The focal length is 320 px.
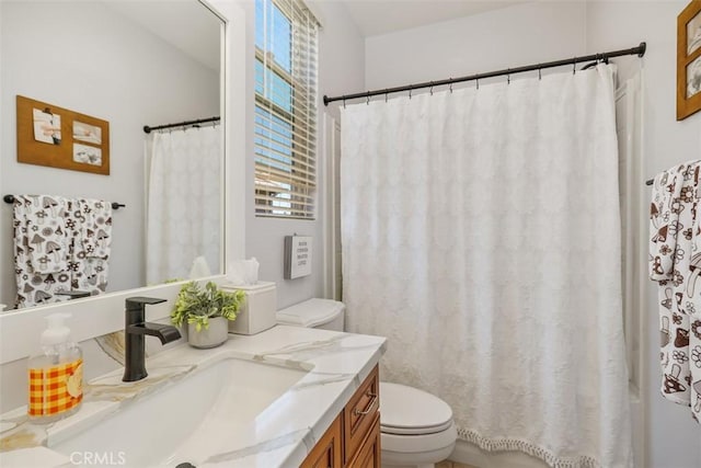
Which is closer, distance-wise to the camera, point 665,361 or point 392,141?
point 665,361

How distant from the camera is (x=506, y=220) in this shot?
1.61 meters

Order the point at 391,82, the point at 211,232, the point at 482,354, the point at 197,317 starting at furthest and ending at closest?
the point at 391,82
the point at 482,354
the point at 211,232
the point at 197,317

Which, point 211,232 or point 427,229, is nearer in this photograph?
point 211,232

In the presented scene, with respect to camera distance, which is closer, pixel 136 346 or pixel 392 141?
pixel 136 346

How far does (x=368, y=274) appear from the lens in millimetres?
1846

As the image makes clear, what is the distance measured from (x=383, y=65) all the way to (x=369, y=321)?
2.04 meters

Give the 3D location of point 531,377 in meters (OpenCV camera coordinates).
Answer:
(0.89, 0.70, 1.57)

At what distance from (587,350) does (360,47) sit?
2514mm

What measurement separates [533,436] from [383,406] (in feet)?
2.69

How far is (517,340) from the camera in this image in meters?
1.59

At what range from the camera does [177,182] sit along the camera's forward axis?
977mm

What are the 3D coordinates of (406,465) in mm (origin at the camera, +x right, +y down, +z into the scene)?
(224, 916, 1268)

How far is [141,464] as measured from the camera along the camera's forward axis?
624 millimetres

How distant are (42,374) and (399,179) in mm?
1574

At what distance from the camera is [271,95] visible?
1.42 meters

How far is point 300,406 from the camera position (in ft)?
2.03

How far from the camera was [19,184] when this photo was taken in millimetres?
609

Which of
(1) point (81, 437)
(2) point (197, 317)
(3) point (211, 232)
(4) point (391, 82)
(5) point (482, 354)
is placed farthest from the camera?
(4) point (391, 82)

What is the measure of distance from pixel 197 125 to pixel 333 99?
1053 mm

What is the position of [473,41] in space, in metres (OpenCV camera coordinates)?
(0.91, -1.43, 2.37)

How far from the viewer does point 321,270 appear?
1931mm

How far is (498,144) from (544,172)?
10.1 inches
